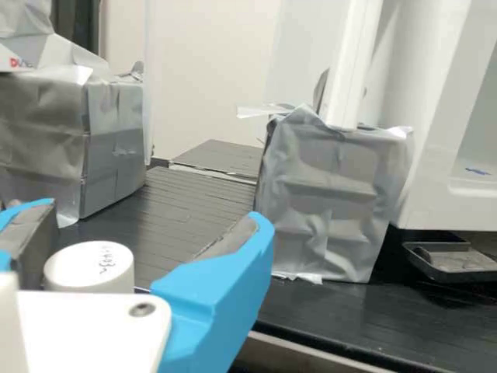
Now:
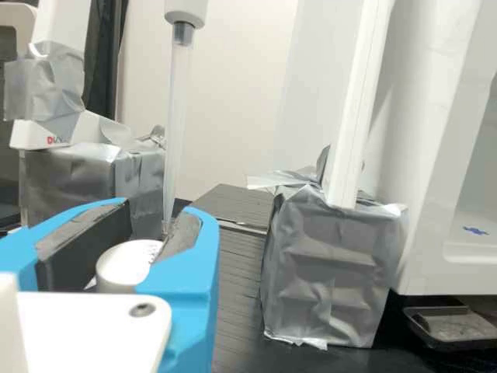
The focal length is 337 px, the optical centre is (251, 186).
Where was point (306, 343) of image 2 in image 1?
[300, 277]
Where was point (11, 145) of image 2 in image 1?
out of view
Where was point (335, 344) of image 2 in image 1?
[331, 279]
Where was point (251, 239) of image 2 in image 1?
[243, 187]
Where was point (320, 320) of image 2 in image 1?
[315, 254]
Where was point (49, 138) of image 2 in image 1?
[12, 60]
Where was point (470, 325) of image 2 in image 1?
[471, 261]
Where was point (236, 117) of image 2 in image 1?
[226, 72]
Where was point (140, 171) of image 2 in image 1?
[118, 103]
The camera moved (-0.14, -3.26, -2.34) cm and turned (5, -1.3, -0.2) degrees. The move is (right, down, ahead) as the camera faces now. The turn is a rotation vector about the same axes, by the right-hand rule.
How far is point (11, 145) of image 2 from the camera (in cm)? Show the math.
In image 1: out of view, so can't triangulate
Estimated depth ≈ 28.1 cm
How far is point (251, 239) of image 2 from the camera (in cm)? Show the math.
In image 1: (243, 187)
Lens distortion: small
With the camera's turn undone = (243, 187) rotated by (-5, 1.3, 0.2) degrees = (251, 216)
Parallax in y = 216 - 239 = -23 px
Pixels from centre = 216 - 186 = 30 px
Depth = (focal length · move down - pixels from centre · move ahead) / parallax = (337 · (-3.26) - 30 · (-2.34)) / (-23) = (-1098.62 - (-70.2)) / (-23) = -1028.42 / (-23) = 44.7 cm
